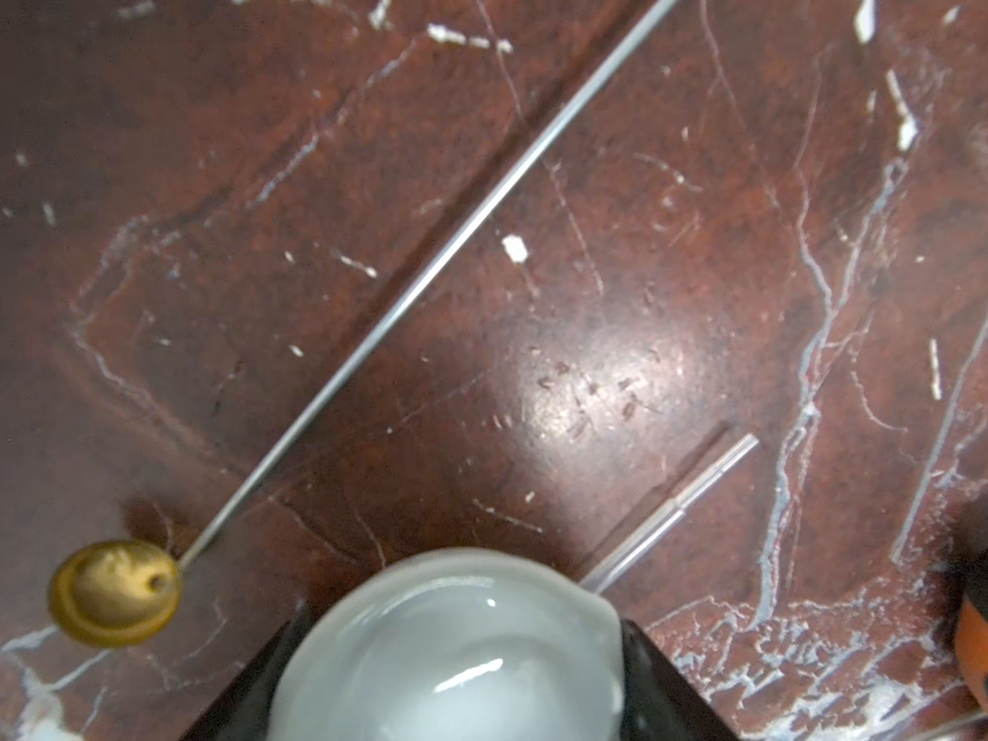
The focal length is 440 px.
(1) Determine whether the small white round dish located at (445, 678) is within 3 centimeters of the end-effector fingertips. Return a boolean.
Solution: True
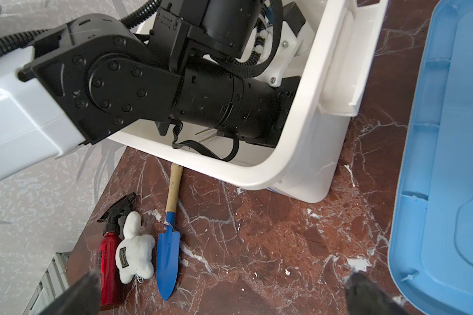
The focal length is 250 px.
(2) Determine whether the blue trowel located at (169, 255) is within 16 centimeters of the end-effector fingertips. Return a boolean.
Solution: False
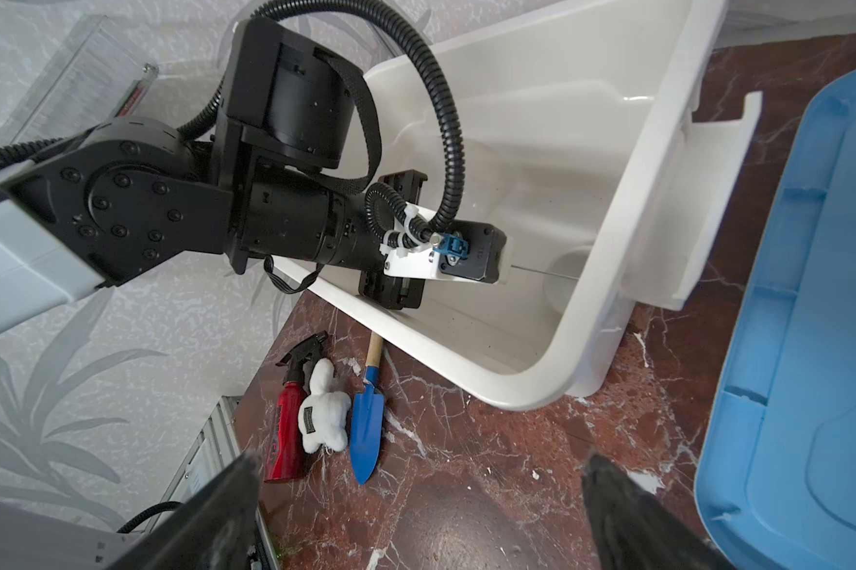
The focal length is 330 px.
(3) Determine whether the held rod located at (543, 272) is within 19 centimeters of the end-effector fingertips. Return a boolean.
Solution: False
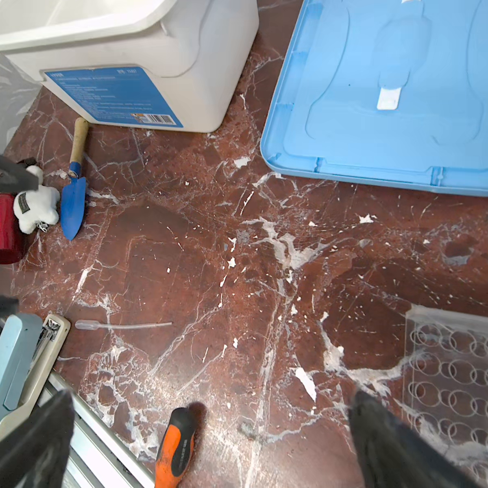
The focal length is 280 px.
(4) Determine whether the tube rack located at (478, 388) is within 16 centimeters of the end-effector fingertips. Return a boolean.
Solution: False
